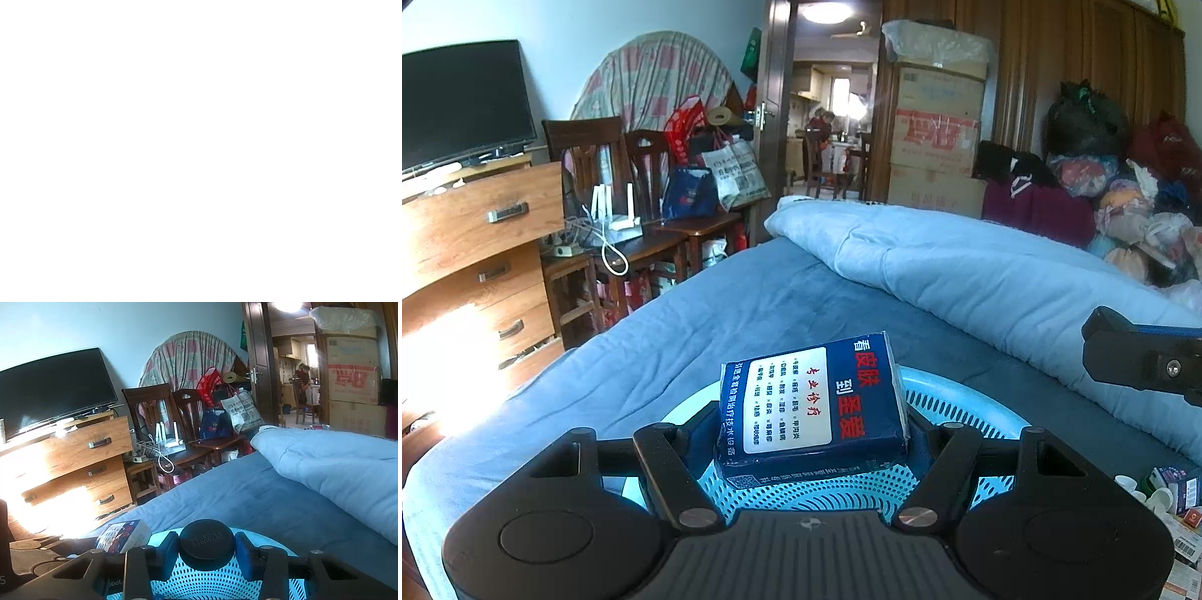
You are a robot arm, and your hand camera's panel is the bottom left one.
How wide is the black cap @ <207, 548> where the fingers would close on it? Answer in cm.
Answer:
3.0 centimetres, roughly.
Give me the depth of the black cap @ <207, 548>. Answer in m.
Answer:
Its depth is about 0.117 metres.
